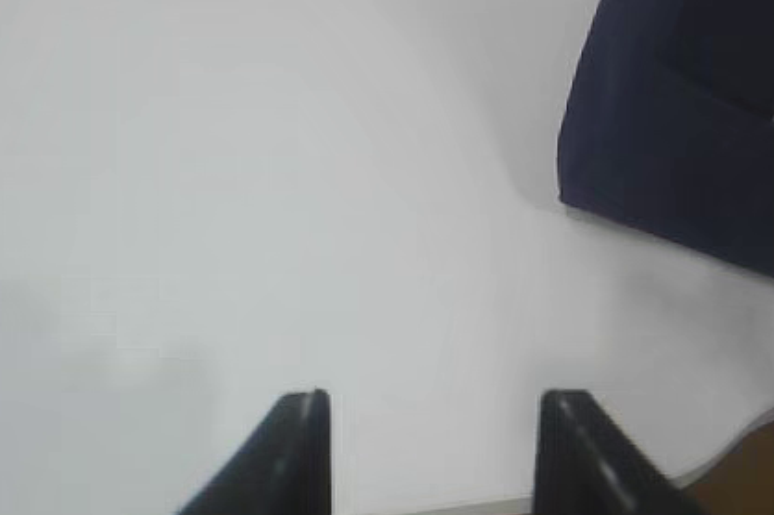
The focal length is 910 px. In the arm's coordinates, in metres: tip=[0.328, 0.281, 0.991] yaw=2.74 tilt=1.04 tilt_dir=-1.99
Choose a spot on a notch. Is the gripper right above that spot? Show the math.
Notch: at (749, 434)
Spot straight below the gripper: below the image
Gap right in the image ~ 0.127 m
Gap up in the image ~ 0.102 m
Image right, in the arm's axes = (cos(yaw), sin(yaw)) = (cos(2.74), sin(2.74)) = (-0.920, 0.391)
Image up, in the arm's axes = (-sin(yaw), cos(yaw)) = (-0.391, -0.920)
Move = gap right * image right + gap up * image up = 0.127 * (-0.920, 0.391) + 0.102 * (-0.391, -0.920) = (-0.157, -0.044) m
New position = tip + move = (0.328, 0.281) + (-0.157, -0.044) = (0.171, 0.237) m
Distance to move = sqrt((-0.157)**2 + (-0.044)**2) = 0.163 m
Lined up (within 0.02 m)? 0.163 >= 0.02, so no
